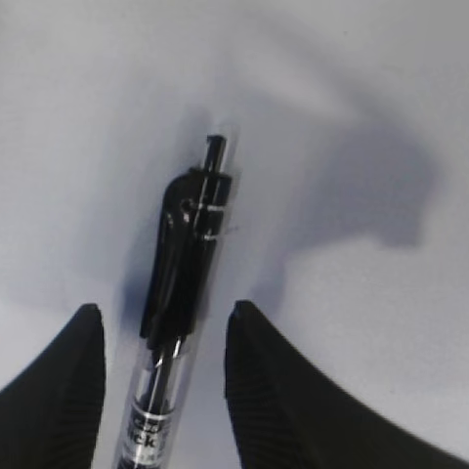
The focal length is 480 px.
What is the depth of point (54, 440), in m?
0.070
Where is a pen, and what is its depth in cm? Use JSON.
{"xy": [196, 195], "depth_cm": 11.7}
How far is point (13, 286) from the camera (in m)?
0.135
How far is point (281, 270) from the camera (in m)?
0.127
